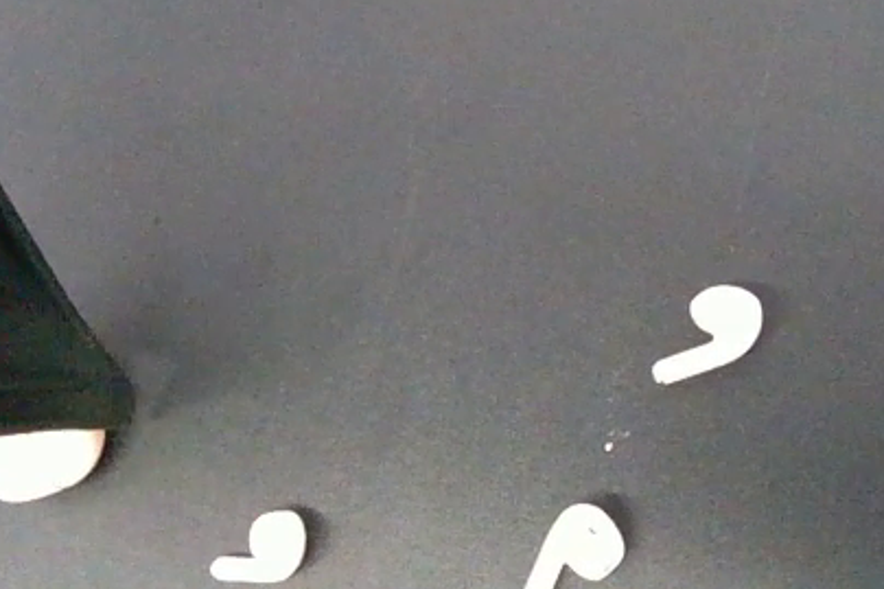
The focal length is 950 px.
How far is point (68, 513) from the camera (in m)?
0.305
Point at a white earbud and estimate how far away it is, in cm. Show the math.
Position in the image: (278, 530)
Edge pixels: (238, 581), (303, 519)
Size in the image = √((303 − 238)² + (581 − 519)²) = 90 px
Actual size ≈ 2.7 cm
Distance = focal length × actual size ÷ size in the image = 950 × 2.7 ÷ 90 = 28.5 cm
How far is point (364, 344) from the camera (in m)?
0.284
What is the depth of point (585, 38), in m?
0.290
